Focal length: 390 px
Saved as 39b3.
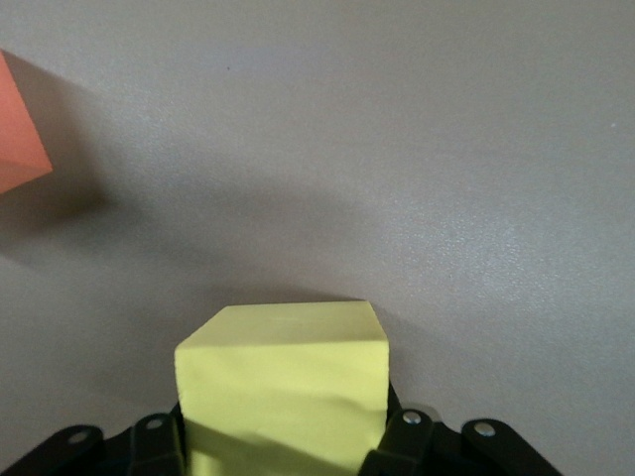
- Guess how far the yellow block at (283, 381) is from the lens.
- 10.9 cm
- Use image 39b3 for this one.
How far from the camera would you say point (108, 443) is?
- 10.9 cm
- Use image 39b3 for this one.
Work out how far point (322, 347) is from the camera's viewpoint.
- 10.9 cm
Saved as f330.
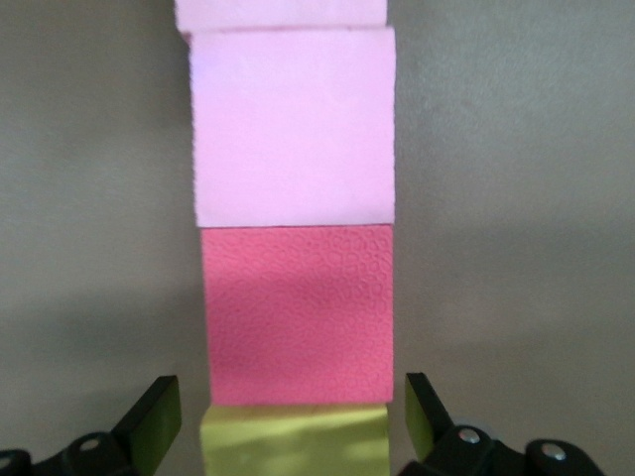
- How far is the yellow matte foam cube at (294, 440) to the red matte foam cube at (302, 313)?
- 4.4 cm
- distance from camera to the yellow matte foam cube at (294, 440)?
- 13.0 cm
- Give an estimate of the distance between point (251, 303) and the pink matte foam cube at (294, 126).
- 5.8 cm
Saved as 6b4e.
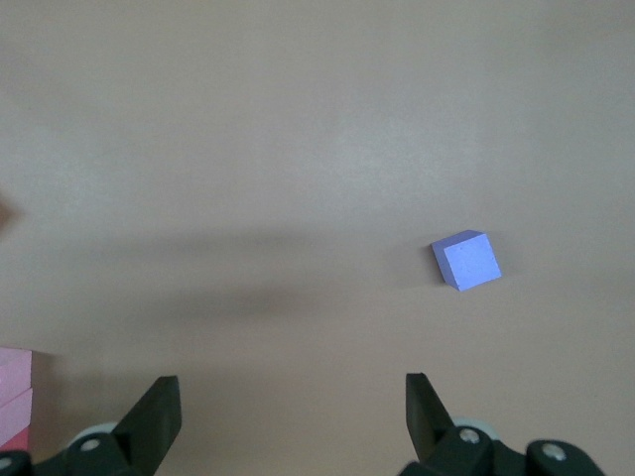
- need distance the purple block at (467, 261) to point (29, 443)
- 70.9 cm
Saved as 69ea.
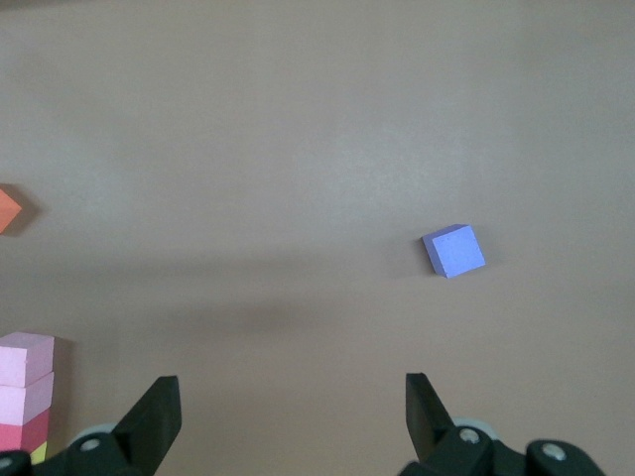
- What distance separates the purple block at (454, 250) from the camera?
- 54.1 cm
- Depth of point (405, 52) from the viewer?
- 58.0 cm
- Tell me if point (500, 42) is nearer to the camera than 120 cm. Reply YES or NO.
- YES
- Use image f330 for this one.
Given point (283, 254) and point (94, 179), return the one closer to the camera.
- point (283, 254)
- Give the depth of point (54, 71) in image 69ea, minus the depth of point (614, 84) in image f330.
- 41.9 cm
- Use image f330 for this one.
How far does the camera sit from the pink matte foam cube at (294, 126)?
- 11.8 cm
